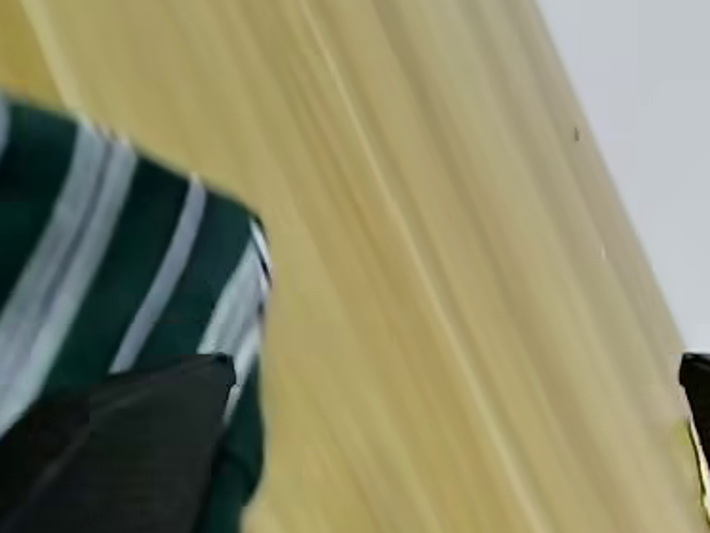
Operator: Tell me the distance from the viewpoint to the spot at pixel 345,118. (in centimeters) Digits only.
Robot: 27.2
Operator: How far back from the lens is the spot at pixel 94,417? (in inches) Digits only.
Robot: 2.6
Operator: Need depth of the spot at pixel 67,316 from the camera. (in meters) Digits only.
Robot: 0.133
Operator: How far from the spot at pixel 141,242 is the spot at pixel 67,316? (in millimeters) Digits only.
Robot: 26
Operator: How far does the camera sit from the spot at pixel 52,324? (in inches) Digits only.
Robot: 5.1
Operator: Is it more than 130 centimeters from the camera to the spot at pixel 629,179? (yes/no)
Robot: No
